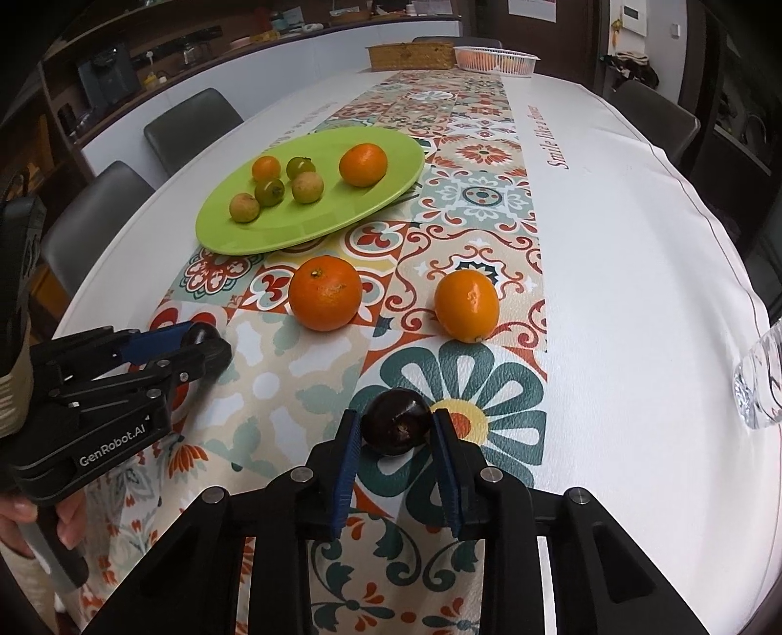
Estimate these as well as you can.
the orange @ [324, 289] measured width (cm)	3.8
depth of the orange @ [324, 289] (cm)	14.2
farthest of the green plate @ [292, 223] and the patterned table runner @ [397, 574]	green plate
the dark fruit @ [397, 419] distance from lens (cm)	11.3
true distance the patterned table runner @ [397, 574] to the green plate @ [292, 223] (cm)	23.6
